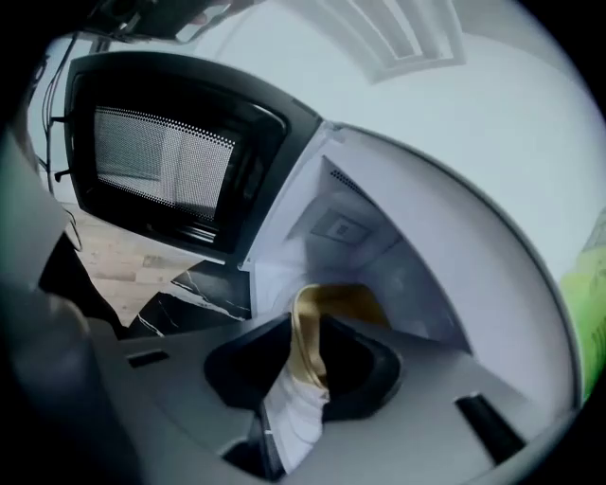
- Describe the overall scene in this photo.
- A wide-angle wrist or gripper camera looks toward a white microwave with its dark-framed door swung open. A yellowish-gold item is seen at the gripper in front of the pale interior. Wood-look flooring and a black surface with white veins are visible at the lower left.
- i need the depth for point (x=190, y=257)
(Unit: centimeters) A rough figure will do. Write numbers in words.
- Eighteen centimetres.
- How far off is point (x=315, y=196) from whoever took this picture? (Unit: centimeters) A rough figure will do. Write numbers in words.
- Fifteen centimetres.
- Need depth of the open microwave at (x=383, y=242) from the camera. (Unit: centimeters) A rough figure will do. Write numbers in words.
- Twenty-eight centimetres.
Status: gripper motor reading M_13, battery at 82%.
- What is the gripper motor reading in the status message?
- The gripper motor reading is M_13.
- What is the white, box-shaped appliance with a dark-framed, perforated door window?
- It is a microwave.
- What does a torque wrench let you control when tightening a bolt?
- It lets you control how much turning force is applied to the bolt.
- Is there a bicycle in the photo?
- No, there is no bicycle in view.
